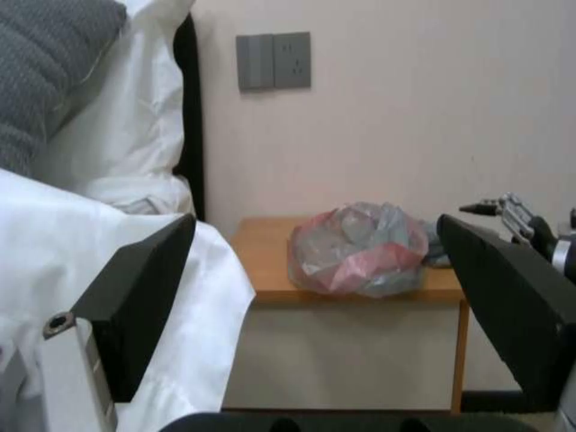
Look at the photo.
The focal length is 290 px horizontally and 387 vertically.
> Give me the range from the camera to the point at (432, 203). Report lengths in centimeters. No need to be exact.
72 centimeters.
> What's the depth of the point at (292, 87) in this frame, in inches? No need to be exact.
27 inches.
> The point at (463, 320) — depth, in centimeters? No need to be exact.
Estimated at 41 centimeters.
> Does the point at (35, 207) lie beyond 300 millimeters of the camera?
no
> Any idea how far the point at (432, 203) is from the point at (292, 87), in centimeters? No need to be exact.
Just about 40 centimeters.
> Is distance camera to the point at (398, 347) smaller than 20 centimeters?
no
